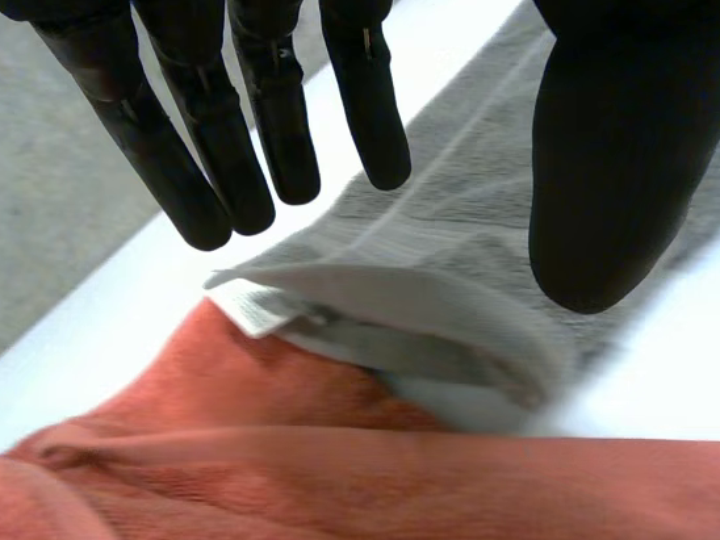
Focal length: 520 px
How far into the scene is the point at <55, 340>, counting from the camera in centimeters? 50.7
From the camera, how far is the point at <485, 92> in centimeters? 37.0
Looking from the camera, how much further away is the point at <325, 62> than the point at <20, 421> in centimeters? 31.2
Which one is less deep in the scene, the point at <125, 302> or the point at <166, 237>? point at <125, 302>
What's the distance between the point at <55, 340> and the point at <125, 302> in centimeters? 9.7
